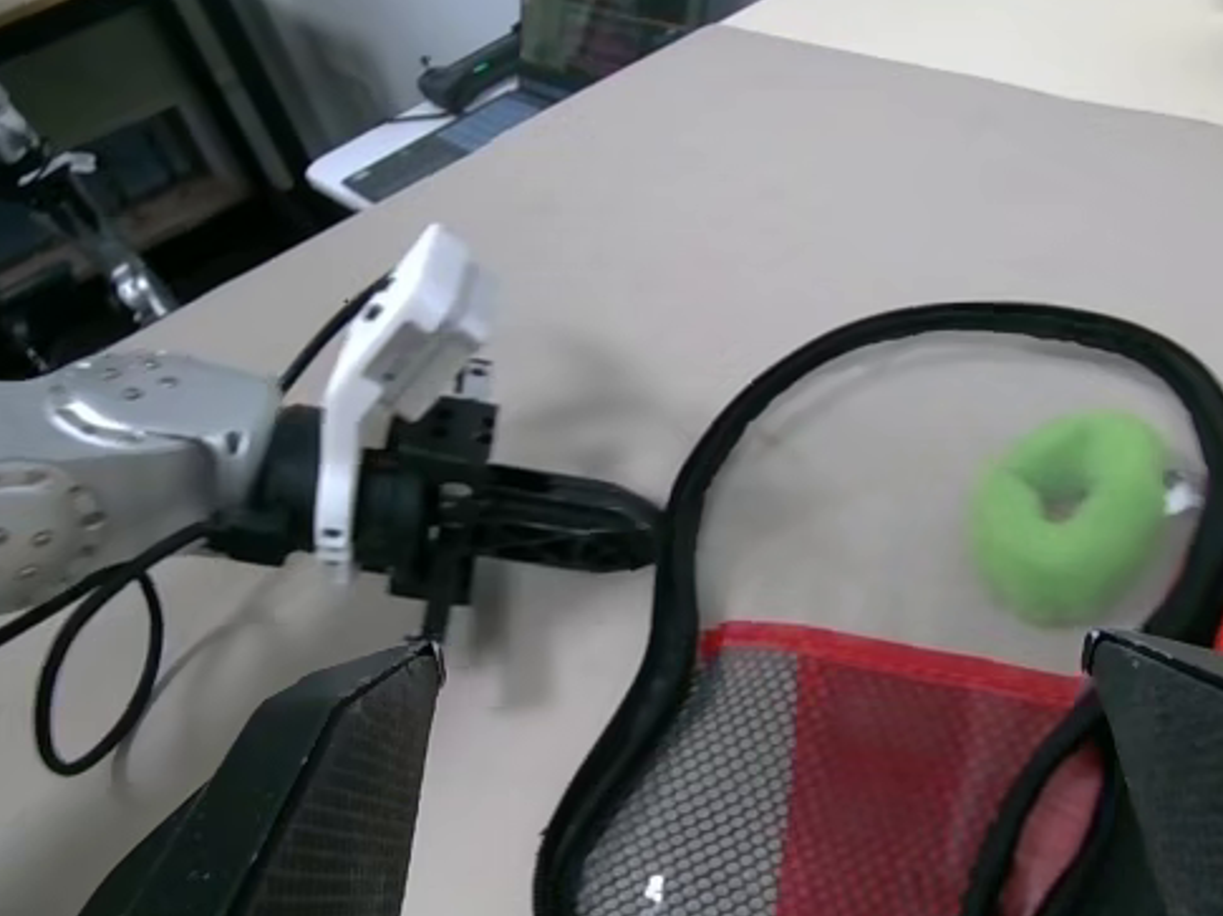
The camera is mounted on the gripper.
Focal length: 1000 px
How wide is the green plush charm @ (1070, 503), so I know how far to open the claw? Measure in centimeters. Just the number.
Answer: 7.2
